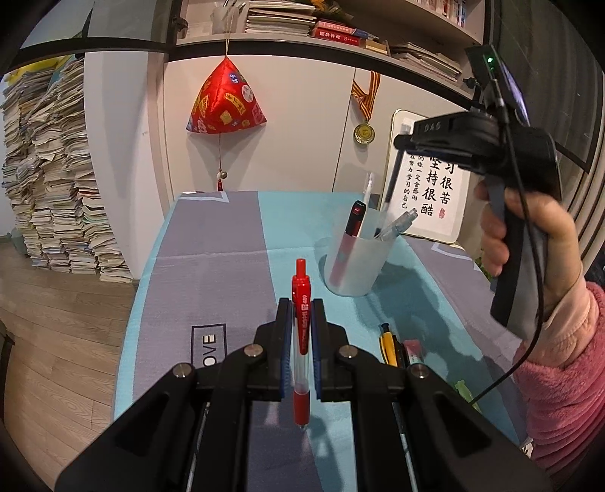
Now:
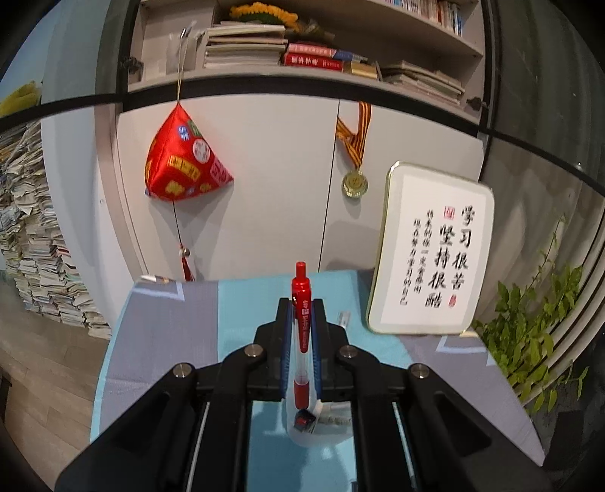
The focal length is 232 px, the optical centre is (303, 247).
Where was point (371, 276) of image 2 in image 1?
[377, 198]
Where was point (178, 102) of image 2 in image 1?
[226, 56]
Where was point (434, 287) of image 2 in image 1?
[427, 198]
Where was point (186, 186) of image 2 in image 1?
[234, 118]
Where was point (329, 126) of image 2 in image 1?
[346, 86]
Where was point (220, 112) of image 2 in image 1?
[260, 67]
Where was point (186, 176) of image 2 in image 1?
[236, 110]
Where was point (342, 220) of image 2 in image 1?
[351, 163]
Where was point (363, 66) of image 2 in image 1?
[375, 44]
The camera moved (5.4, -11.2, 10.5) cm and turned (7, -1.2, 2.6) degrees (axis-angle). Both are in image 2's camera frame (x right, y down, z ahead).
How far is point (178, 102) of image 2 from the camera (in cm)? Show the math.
Same point in image 1: (226, 56)
Lens distortion: too large to triangulate
Depth ~ 35.0 cm
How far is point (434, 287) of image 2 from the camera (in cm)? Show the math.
Same point in image 1: (427, 198)
Lens distortion: too large to triangulate
Depth ~ 29.1 cm
